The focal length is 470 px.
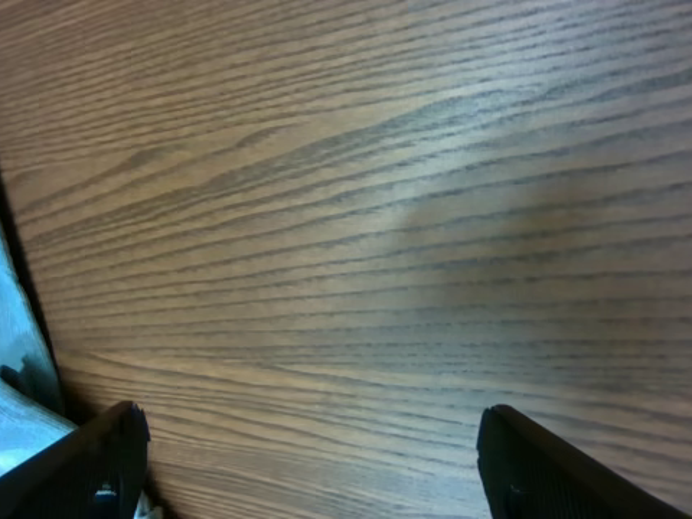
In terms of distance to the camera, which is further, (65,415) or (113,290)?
(65,415)

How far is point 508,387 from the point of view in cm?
20.8

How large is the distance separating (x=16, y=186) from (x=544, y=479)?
33.1 cm

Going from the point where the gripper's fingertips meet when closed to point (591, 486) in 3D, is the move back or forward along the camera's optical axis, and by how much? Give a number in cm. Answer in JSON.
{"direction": "back", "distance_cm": 3.2}

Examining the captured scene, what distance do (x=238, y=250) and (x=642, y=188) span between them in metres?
0.176

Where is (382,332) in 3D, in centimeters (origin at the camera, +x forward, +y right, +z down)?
(22.2, 1.7, 3.4)

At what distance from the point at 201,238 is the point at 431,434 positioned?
152 millimetres

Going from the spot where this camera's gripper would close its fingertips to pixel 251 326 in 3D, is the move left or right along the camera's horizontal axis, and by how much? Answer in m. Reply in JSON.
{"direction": "left", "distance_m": 0.043}

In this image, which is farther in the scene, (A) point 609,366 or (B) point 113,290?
(B) point 113,290

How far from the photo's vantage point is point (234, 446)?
0.880 feet

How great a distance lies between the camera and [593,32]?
0.171 meters

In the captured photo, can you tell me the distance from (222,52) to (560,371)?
20.8 cm

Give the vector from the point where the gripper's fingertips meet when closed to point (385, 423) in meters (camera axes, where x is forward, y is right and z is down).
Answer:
(0.137, 0.026, 0.046)

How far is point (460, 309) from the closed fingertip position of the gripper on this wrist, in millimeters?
127

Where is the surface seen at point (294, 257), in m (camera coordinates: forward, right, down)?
(0.229, -0.025, -0.001)

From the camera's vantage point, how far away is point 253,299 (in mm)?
242

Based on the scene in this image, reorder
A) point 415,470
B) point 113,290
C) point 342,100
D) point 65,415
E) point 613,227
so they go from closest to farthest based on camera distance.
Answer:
point 613,227
point 342,100
point 415,470
point 113,290
point 65,415

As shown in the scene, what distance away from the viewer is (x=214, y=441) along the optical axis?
10.74 inches

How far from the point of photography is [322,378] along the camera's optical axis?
0.783 feet

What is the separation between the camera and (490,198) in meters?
0.194

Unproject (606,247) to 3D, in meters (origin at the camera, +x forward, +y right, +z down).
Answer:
(0.184, 0.098, -0.005)

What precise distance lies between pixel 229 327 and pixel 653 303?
0.630 feet

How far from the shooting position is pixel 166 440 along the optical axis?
0.286 metres

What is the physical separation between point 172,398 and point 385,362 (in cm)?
13.9

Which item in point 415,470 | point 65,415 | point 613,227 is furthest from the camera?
point 65,415

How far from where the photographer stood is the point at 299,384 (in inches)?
9.60

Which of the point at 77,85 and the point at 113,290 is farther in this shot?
the point at 113,290
